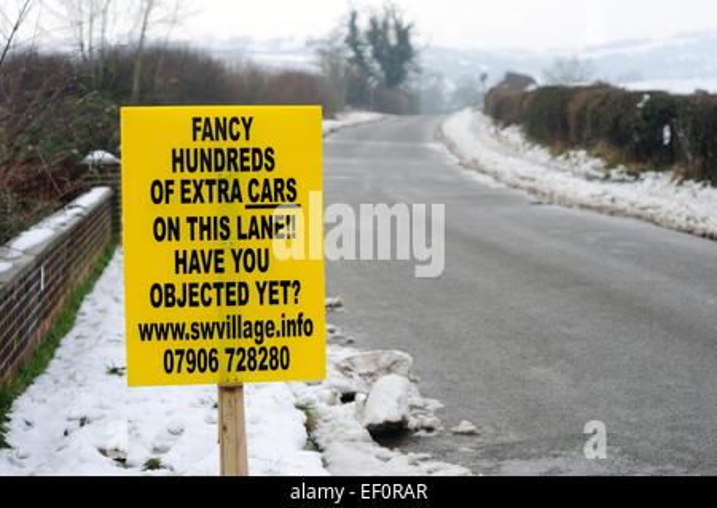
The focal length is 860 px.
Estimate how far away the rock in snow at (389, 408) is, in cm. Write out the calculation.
Opposite edges: (385, 374), (385, 435)
True size ≈ 33.9 cm
Size in the image = 435 - 374 = 61 px
Distance from the camera = focal length × true size / size in the image = 860 × 33.9 / 61 = 477.9 cm
